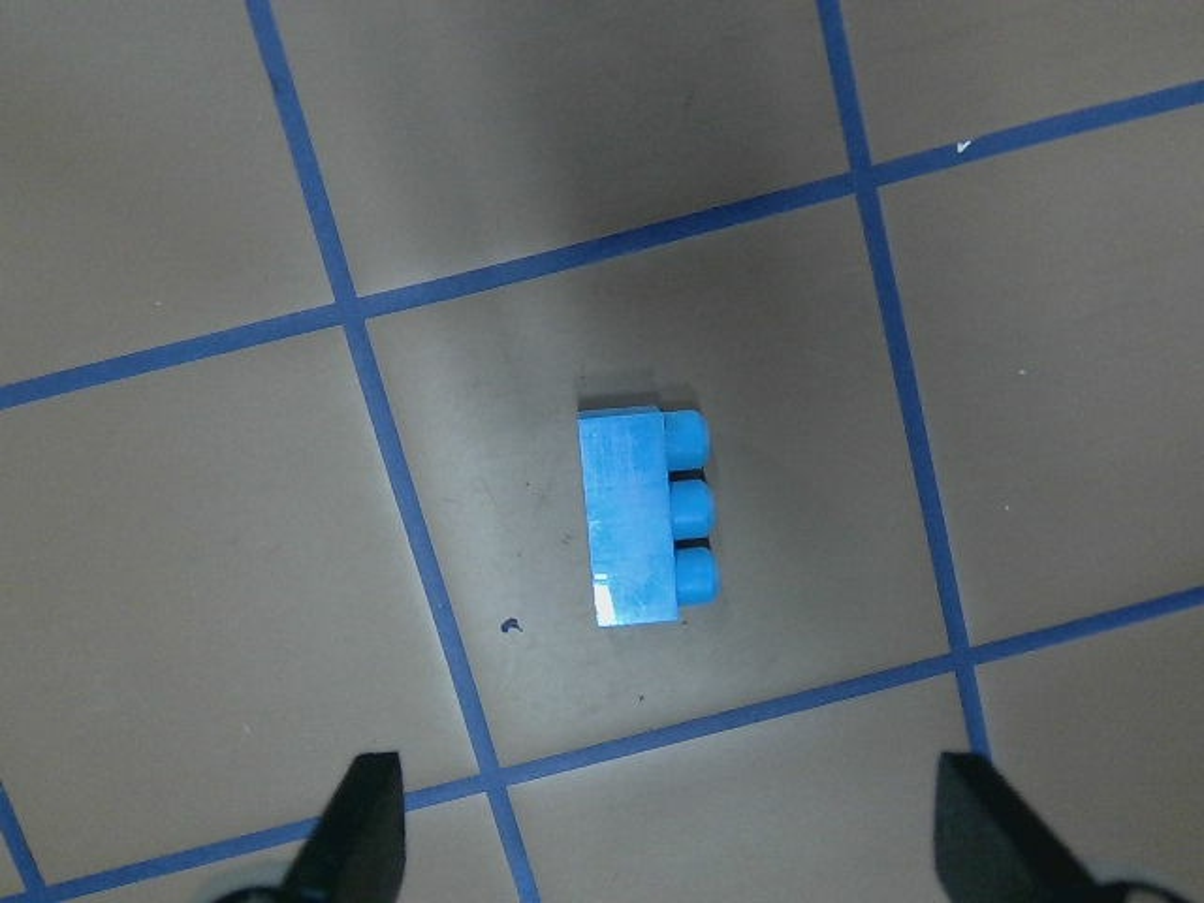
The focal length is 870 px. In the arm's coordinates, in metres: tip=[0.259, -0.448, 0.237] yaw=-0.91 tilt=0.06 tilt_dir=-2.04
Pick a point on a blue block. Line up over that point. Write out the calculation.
Blue block: pixel (633, 446)
Where the gripper would land: (622, 506)
Gap right in the picture ≈ 0.005 m
Gap up in the picture ≈ 0.026 m
Picture right, in the arm's axes = (cos(yaw), sin(yaw)) = (cos(-0.91), sin(-0.91)) = (0.614, -0.790)
Picture up, in the arm's axes = (-sin(yaw), cos(yaw)) = (0.790, 0.614)
Move = gap right × picture right + gap up × picture up = 0.005 × (0.614, -0.790) + 0.026 × (0.790, 0.614) = (0.024, 0.012) m
Goal = tip + move = (0.259, -0.448) + (0.024, 0.012) = (0.283, -0.436) m
Length of the move = √(0.024² + 0.012²) = 0.027 m
Already lined up (within 0.02 m)? 0.027 ≥ 0.02, so no
